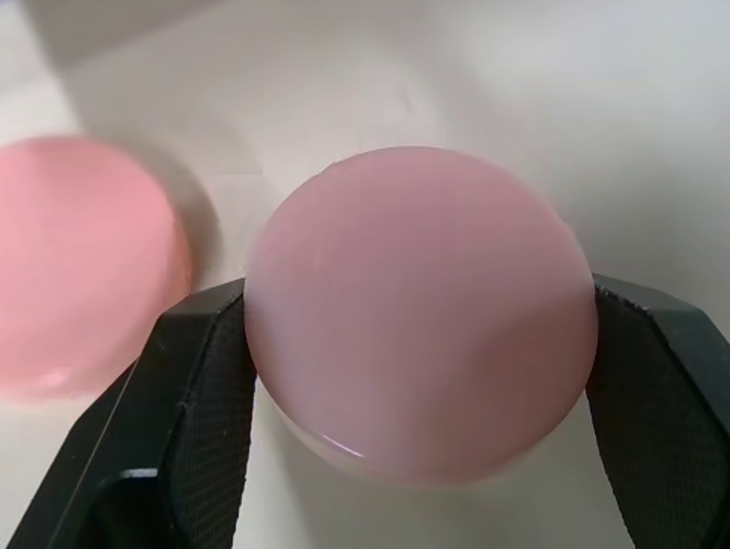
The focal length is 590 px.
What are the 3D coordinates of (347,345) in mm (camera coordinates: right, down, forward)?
(-2, 9, 80)

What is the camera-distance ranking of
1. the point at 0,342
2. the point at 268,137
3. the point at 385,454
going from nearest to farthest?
the point at 385,454 < the point at 0,342 < the point at 268,137

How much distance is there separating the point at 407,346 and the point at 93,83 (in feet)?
0.432

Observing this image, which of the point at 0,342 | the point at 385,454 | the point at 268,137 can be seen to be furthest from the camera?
the point at 268,137

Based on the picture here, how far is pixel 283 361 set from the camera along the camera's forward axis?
0.263 feet

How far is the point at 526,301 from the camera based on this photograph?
82mm

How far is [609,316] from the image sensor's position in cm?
8.1

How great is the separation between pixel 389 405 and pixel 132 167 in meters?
0.082

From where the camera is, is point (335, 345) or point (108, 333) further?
point (108, 333)

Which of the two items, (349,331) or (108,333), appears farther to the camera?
(108,333)

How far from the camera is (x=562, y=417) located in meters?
0.077

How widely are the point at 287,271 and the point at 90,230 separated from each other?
0.058 metres

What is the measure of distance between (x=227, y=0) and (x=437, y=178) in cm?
12.0

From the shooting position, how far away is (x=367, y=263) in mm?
84

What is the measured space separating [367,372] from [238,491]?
2.4cm

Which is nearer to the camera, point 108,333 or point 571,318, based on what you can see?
point 571,318

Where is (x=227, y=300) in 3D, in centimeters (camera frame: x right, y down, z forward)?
(-1.9, 0.3, 8.2)

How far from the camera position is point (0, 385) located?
110mm

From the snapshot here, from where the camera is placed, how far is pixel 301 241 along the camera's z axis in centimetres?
8.6

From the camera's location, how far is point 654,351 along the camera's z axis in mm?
70

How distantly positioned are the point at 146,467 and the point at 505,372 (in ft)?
0.148

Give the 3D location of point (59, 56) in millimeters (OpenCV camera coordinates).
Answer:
(-88, -62, 164)

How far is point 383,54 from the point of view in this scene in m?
0.168
